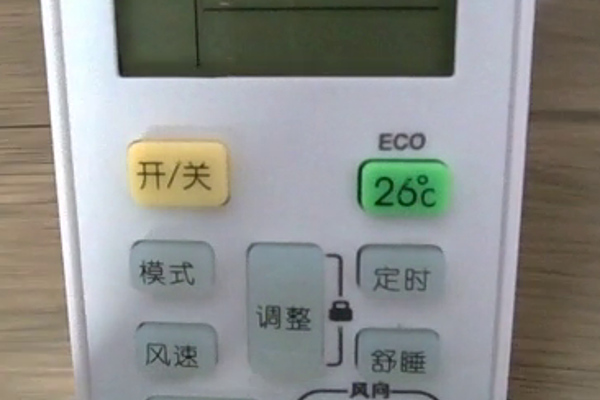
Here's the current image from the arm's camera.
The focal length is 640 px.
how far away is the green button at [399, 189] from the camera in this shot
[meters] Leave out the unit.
0.073
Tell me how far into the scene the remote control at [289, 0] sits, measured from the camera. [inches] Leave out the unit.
2.7
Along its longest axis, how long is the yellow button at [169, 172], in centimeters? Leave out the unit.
1.2
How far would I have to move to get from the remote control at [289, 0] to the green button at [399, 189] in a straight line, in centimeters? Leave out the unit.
2.4
